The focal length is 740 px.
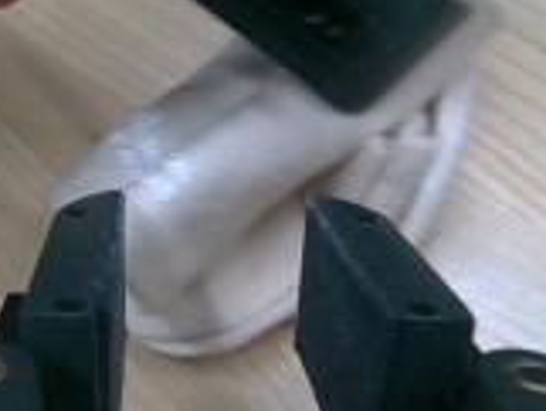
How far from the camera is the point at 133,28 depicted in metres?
0.181

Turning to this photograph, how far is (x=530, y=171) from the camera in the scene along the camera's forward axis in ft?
0.509

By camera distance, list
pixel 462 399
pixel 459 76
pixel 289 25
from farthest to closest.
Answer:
pixel 459 76 → pixel 289 25 → pixel 462 399

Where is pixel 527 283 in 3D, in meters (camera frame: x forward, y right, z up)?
(0.142, 0.045, -0.014)

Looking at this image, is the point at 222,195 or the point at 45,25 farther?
the point at 45,25

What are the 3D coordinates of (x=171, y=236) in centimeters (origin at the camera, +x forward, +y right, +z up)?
(11.7, -1.7, -0.5)

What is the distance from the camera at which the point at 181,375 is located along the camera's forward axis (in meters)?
0.133

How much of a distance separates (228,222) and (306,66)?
28 mm

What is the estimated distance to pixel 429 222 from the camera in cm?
14.0

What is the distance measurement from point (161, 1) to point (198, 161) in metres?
0.080

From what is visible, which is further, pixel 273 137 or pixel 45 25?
pixel 45 25

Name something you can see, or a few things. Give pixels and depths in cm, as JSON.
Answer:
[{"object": "cloth", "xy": [184, 164], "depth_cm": 12.0}]

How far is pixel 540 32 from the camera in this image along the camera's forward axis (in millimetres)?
175

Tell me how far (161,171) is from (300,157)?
0.024 m

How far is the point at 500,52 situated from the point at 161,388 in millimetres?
104

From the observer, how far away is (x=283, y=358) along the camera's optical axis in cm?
13.5

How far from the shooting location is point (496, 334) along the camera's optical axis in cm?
13.7

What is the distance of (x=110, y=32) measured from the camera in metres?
0.181
